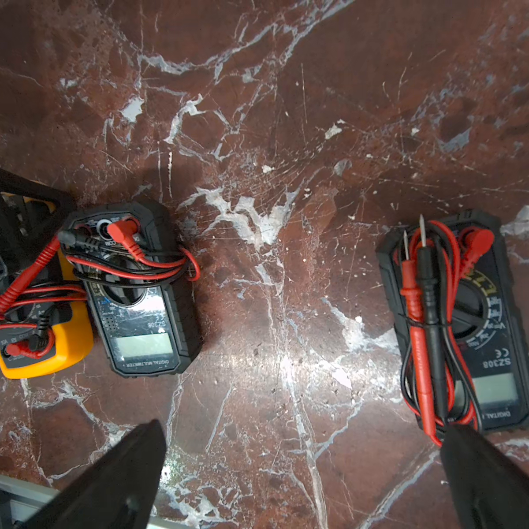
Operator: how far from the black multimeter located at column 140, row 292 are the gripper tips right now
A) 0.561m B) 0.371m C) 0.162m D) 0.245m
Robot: C
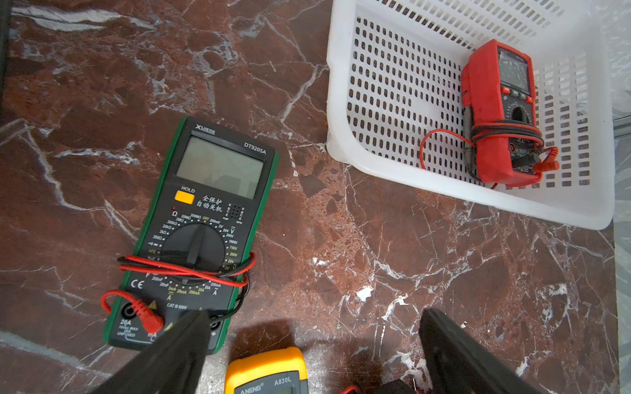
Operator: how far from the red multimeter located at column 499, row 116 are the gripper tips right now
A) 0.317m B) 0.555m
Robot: A
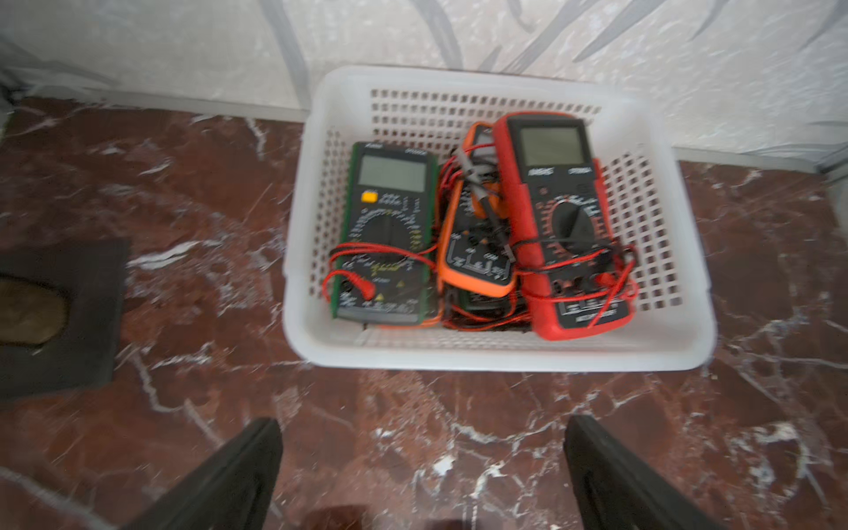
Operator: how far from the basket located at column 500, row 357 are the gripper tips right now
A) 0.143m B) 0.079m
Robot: A
